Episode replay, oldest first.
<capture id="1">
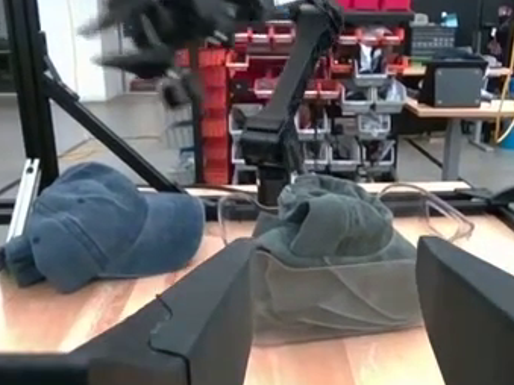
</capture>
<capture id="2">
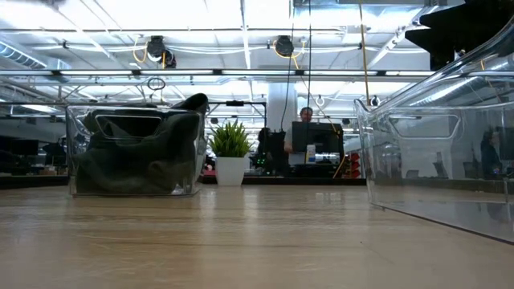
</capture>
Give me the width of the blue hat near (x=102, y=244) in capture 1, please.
Approx. 19.4 cm.

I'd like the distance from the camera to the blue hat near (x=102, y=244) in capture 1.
Approx. 58.1 cm.

